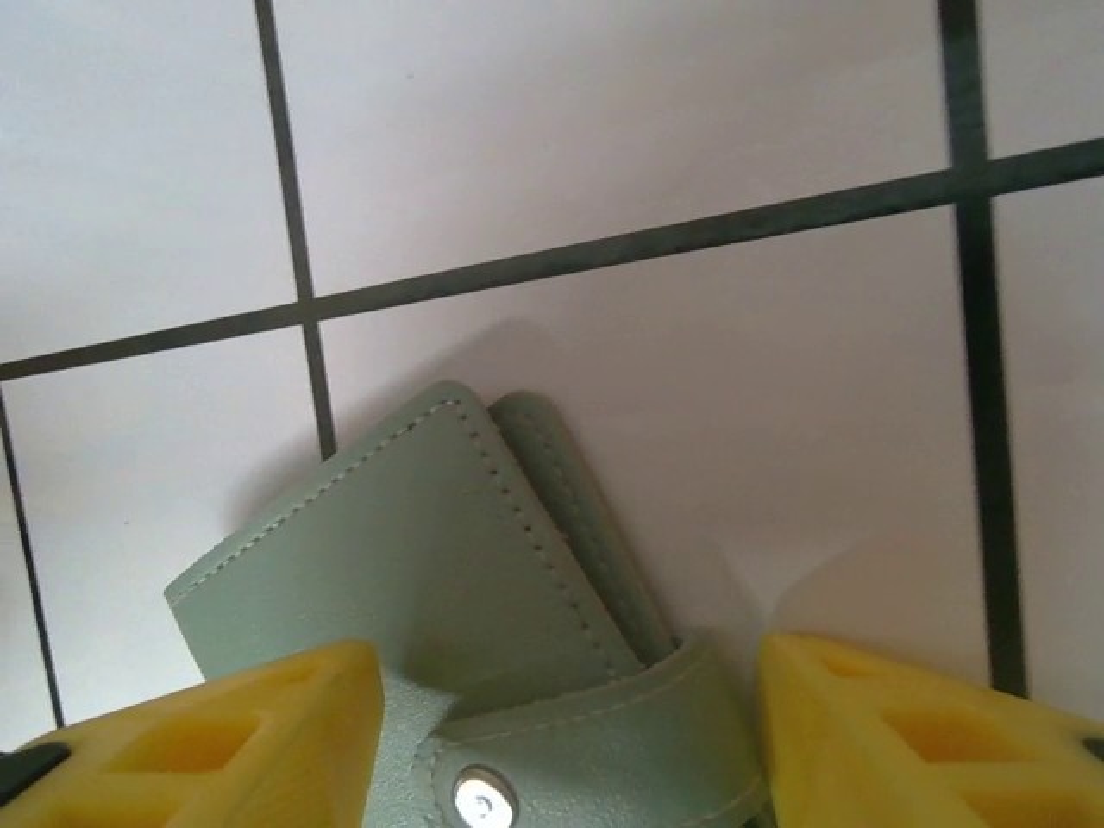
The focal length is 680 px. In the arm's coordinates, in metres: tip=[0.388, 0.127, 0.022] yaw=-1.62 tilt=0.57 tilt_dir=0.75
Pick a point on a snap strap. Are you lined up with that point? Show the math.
Snap strap: at (604, 742)
Spot straight below the gripper: (566, 672)
Error right in the picture ~ 0.007 m
Error up in the picture ~ -0.006 m
Picture right, in the arm's axes = (cos(yaw), sin(yaw)) = (cos(-1.62), sin(-1.62)) = (-0.049, -0.999)
Picture up, in the arm's axes = (-sin(yaw), cos(yaw)) = (0.999, -0.049)
Move = error right * picture right + error up * picture up = 0.007 * (-0.049, -0.999) + (-0.006) * (0.999, -0.049) = (-0.006, -0.007) m
Target = tip + move = (0.388, 0.127) + (-0.006, -0.007) = (0.382, 0.120) m
Distance to move = sqrt((-0.006)**2 + (-0.007)**2) = 0.009 m
Lined up (within 0.02 m)? 0.009 < 0.02, so yes
